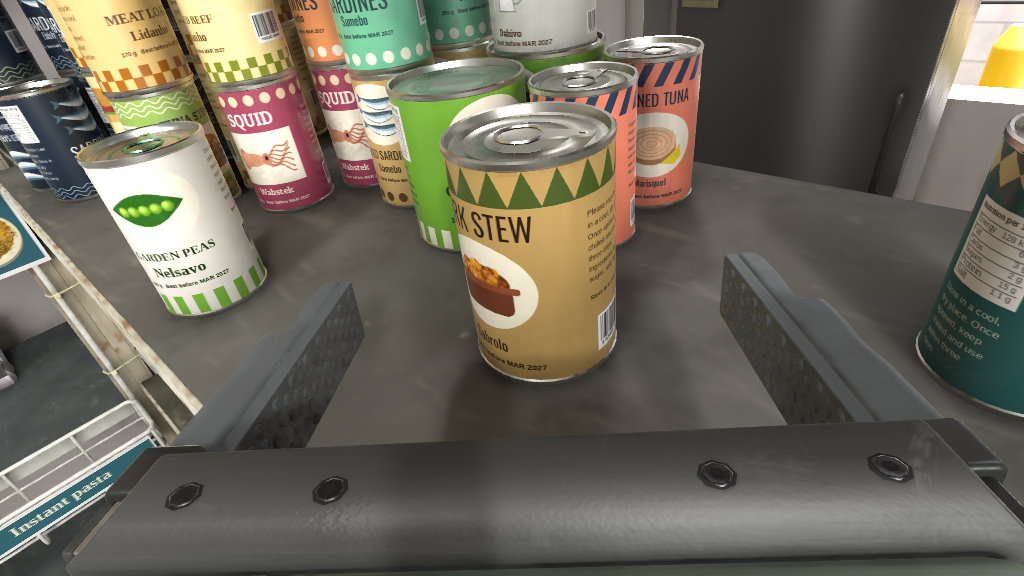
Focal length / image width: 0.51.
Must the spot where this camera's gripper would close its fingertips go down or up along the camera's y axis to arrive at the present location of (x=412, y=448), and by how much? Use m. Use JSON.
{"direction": "down", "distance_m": 0.020}

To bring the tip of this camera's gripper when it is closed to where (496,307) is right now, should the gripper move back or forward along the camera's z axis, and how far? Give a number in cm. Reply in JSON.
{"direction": "forward", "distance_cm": 3.3}

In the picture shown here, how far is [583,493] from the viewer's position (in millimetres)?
67

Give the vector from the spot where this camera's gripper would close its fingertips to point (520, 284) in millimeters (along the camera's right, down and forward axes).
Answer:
(-4, -4, 21)

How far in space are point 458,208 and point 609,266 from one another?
0.195ft

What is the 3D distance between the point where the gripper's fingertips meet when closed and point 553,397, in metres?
0.06

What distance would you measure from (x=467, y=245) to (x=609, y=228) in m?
0.05

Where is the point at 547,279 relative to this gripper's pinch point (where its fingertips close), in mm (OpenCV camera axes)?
(5, -6, 19)

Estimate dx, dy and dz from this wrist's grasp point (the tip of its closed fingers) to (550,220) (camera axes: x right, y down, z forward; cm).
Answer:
(0.5, -2.4, 0.7)

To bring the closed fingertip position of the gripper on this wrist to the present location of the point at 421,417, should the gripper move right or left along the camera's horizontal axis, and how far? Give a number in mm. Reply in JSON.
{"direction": "left", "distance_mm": 42}

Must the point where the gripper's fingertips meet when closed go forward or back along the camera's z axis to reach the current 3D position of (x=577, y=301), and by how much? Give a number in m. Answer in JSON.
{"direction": "forward", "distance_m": 0.028}

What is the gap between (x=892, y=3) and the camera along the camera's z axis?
43.24 inches

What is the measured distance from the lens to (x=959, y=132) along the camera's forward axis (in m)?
1.59

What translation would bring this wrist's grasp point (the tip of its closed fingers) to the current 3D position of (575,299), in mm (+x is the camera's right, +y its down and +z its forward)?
(16, 1, 27)

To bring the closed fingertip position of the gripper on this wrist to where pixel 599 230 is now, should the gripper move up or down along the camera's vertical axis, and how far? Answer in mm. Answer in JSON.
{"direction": "up", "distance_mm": 22}

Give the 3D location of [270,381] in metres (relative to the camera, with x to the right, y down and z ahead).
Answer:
(-0.054, 0.021, 0.119)

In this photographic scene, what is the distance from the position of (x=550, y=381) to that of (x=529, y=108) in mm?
107

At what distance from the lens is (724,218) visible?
30.3 centimetres

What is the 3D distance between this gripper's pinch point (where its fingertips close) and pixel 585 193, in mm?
37

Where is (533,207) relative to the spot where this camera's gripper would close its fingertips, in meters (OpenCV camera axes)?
(0.000, -0.028, 0.004)
